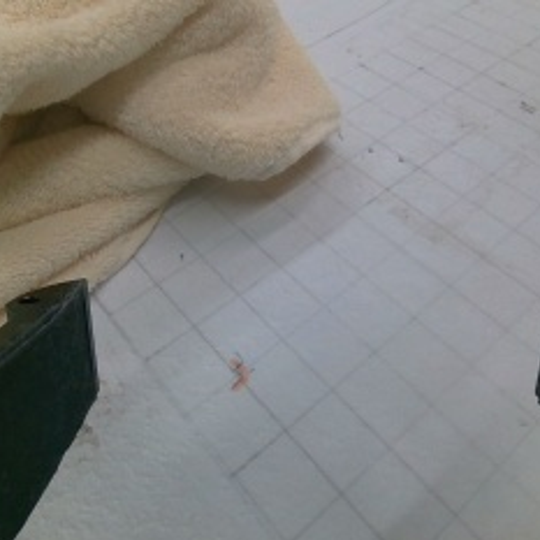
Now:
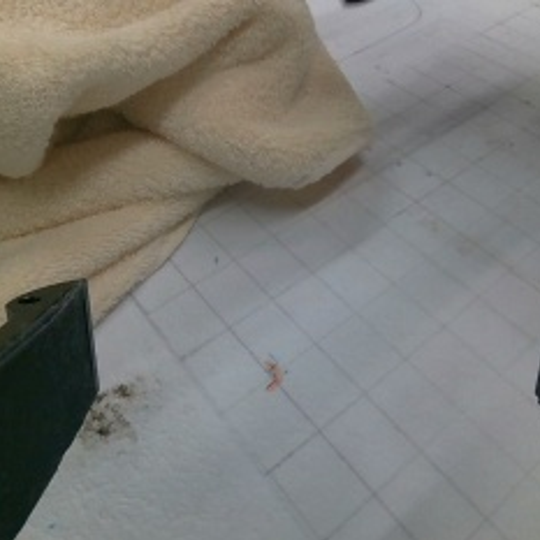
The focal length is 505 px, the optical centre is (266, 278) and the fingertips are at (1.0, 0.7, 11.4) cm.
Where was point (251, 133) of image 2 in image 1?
[210, 124]
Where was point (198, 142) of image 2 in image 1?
[155, 135]
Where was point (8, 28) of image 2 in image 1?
out of view
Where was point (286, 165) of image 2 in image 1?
[248, 156]
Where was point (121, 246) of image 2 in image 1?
[81, 246]
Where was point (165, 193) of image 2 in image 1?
[125, 189]
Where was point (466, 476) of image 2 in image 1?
[436, 472]
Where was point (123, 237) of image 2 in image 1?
[82, 237]
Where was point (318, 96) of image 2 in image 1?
[283, 83]
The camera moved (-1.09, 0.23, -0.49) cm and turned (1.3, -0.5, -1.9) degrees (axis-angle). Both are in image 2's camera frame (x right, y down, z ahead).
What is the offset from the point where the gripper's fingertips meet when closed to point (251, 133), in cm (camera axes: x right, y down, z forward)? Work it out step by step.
Same point in image 1: (210, 124)
Lens distortion: small
Without the rotation = (210, 124) rotated by (-1.3, 0.5, 1.9) degrees = (220, 135)
Shift in x = 220 - 251 = -31 px
Pixels from centre = 220 - 266 = -46 px
Depth = (focal length * move right - pixels from centre * move ahead) / shift = (505 * (-1.09) - (-46) * (-0.49)) / (-31) = (-550.45 - 22.54) / (-31) = -572.99 / (-31) = 18.5 cm
Right of the camera = (x - centre x) * depth / focal length = (251 - 266) * 18.5 / 505 = -0.5 cm
Down from the camera = (y - centre y) * depth / focal length = (133 - 278) * 18.5 / 505 = -5.3 cm
Offset = (right, down, depth) - fingertips = (-0.5, -5.3, 18.5) - (1.0, 0.7, 11.4) = (-1.5, -6.0, 7.1) cm
Between the fingers? no
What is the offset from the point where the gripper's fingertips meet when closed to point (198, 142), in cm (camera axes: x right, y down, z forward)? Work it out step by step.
Same point in image 1: (155, 135)
Lens distortion: small
Without the rotation = (155, 135) rotated by (-1.3, 0.5, 1.9) degrees = (165, 144)
Shift in x = 165 - 198 = -33 px
Pixels from centre = 165 - 266 = -101 px
Depth = (focal length * move right - pixels from centre * move ahead) / shift = (505 * (-1.09) - (-101) * (-0.49)) / (-33) = (-550.45 - 49.49) / (-33) = -599.94 / (-33) = 18.2 cm
Right of the camera = (x - centre x) * depth / focal length = (198 - 266) * 18.2 / 505 = -2.5 cm
Down from the camera = (y - centre y) * depth / focal length = (142 - 278) * 18.2 / 505 = -4.9 cm
Offset = (right, down, depth) - fingertips = (-2.5, -4.9, 18.2) - (1.0, 0.7, 11.4) = (-3.5, -5.6, 6.8) cm
Between the fingers? no
